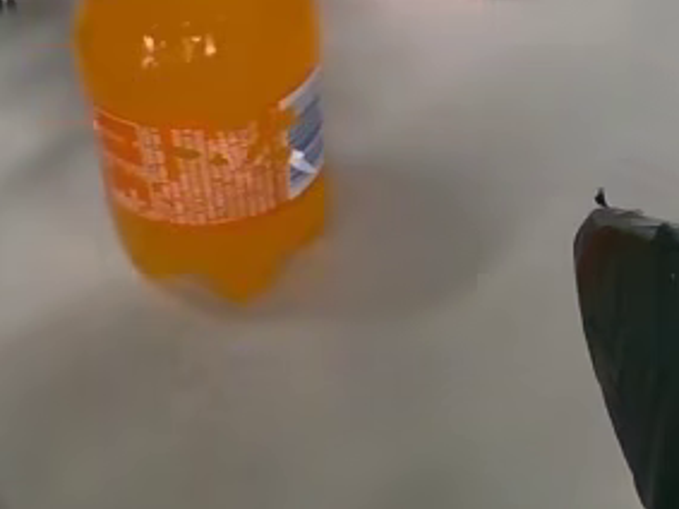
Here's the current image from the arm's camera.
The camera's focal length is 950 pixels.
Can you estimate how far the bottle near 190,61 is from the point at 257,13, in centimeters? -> 1.8 centimeters
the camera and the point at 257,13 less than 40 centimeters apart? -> yep
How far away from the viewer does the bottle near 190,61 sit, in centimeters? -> 20.6 centimeters
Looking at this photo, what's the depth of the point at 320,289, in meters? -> 0.246 meters
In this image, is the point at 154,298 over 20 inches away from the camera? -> nope
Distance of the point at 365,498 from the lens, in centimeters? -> 20.7 centimeters
